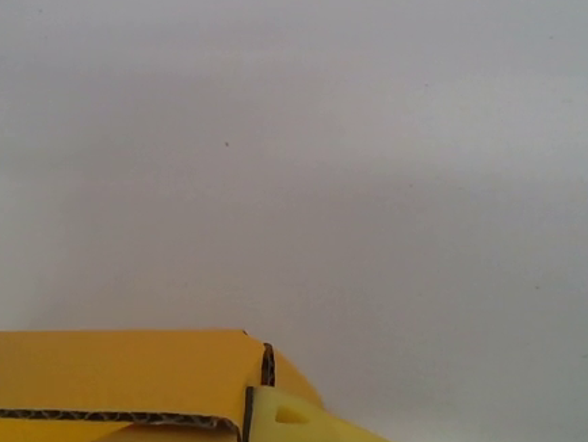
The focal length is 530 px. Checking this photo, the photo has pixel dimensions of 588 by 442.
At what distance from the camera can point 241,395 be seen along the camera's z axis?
8.5 centimetres

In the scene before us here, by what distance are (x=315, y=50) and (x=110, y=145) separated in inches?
4.51

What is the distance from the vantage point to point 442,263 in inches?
8.39

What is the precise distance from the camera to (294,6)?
0.280 m

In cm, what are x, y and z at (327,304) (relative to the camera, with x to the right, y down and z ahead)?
(1.3, 3.3, 21.5)

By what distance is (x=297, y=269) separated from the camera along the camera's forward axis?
0.730 ft

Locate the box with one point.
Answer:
[80,366]

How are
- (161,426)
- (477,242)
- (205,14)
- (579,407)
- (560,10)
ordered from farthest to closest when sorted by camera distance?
(205,14)
(560,10)
(477,242)
(579,407)
(161,426)

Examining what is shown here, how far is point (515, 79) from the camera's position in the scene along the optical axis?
0.239 m

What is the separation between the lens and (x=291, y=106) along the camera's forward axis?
25.5 cm

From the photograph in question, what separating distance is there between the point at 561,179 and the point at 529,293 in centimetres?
4.9

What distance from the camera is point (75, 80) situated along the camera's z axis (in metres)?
0.289

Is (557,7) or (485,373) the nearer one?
(485,373)

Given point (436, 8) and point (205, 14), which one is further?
point (205, 14)

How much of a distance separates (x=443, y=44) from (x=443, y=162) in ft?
0.206

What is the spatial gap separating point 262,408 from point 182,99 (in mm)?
215

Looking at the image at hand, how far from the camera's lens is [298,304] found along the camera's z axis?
21.7cm

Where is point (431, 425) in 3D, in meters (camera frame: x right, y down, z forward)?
(0.048, 0.072, 0.191)
